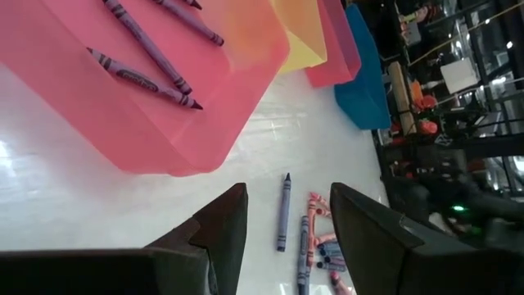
Along the gripper's pointing direction, the dark blue crayon at x=286, y=192 lies ahead of the fingertips by 18.5 centimetres.
Of the pink tray at x=157, y=138 and the purple crayon at x=142, y=36, the fingers are closer to the pink tray.
